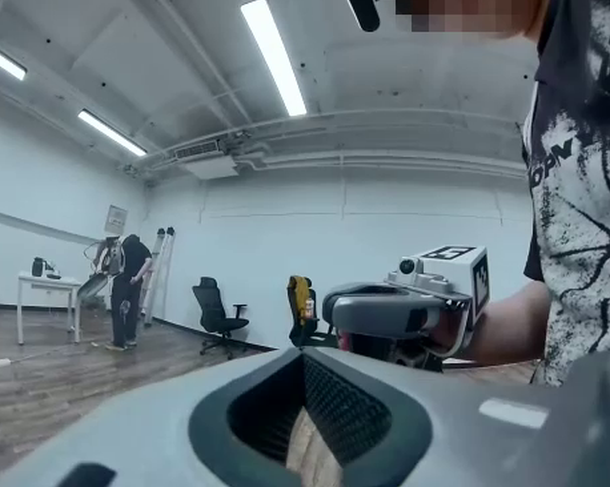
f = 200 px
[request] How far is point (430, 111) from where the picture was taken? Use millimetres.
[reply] 1828 millimetres
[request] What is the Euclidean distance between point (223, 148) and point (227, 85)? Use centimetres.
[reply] 95.1 centimetres
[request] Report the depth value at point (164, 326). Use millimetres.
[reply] 3245 millimetres
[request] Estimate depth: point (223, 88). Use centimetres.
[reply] 226.2 centimetres
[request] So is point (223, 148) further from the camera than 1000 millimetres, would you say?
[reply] yep
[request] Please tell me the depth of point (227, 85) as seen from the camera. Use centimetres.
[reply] 213.7 centimetres
